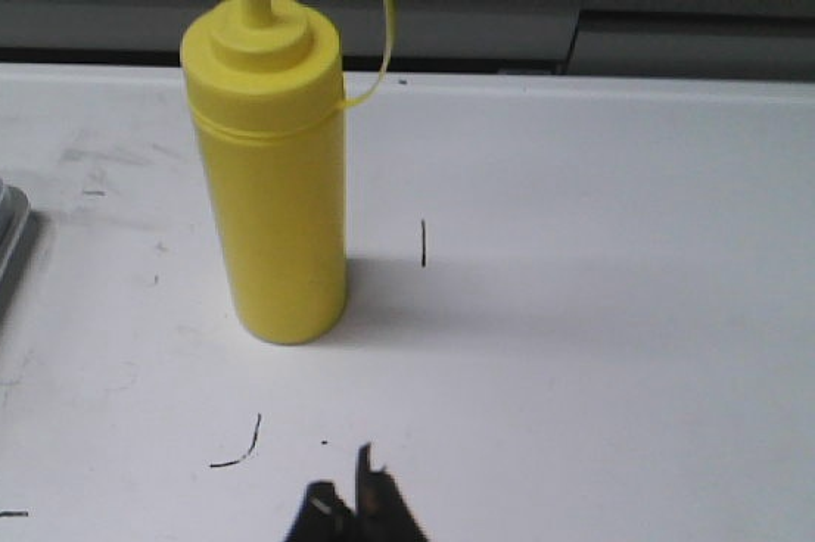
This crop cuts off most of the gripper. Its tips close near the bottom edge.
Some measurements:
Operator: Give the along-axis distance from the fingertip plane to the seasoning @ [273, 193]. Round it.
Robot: 20 centimetres
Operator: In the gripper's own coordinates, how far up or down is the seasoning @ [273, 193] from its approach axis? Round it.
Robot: Up: 2 centimetres
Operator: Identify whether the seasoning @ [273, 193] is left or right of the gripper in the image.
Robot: Left
